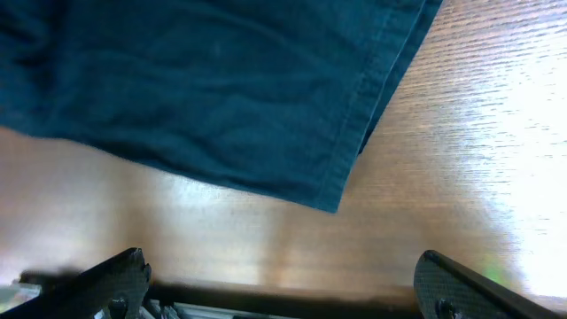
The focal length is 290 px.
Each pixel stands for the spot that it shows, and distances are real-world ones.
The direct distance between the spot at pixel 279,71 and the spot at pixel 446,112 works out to ninety-one millimetres.
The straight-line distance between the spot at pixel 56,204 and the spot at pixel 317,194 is two hundred ninety-eight millimetres.
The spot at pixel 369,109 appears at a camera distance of one hundred fifty-two millimetres.
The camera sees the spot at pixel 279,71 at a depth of one hundred fifty-six millimetres.
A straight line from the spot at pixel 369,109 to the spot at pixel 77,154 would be two hundred forty-six millimetres long.
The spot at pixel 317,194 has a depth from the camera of one hundred ninety millimetres.
